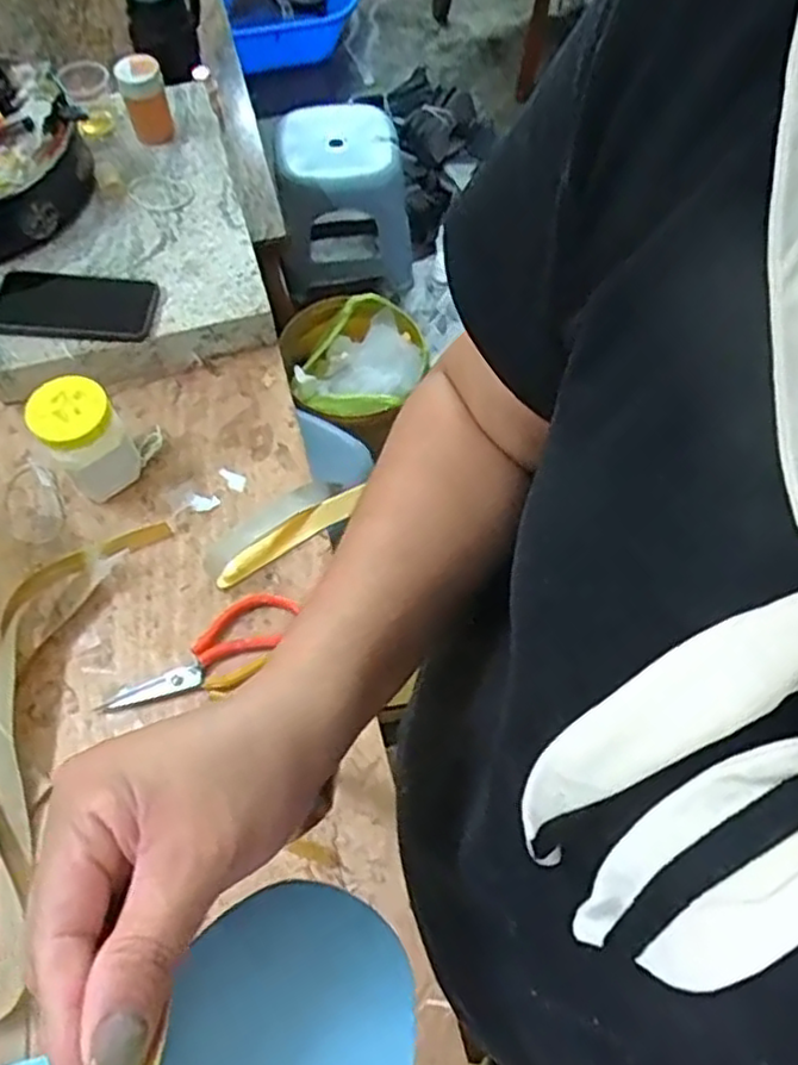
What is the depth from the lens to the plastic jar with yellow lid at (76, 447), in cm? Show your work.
Edge pixels: (43, 383), (130, 485)
True size parallel to the image plane ≈ 12.7 cm
Apparent size = √((130 - 43)² + (485 - 383)²) = 134 px
Focal length ≈ 780 px
Distance from the camera = focal length · true size / apparent size = 780 · 12.7 / 134 = 73.9 cm
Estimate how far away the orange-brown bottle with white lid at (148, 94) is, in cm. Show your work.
Edge pixels: (131, 54), (161, 145)
True size parallel to the image plane ≈ 11.1 cm
Apparent size = √((161 - 131)² + (145 - 54)²) = 96 px
Distance from the camera = focal length · true size / apparent size = 780 · 11.1 / 96 = 90.2 cm
